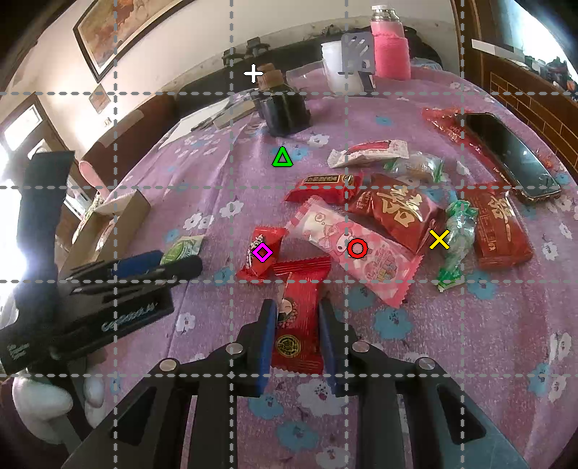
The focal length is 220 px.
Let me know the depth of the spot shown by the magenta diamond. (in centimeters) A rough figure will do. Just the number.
15
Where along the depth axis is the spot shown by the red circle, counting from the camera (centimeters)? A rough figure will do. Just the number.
13
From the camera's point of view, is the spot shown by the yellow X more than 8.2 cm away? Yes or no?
Yes
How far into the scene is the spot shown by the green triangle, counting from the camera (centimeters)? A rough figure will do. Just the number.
24
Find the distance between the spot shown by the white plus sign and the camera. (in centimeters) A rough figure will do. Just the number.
109
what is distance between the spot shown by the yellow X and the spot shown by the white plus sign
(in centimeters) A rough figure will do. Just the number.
152
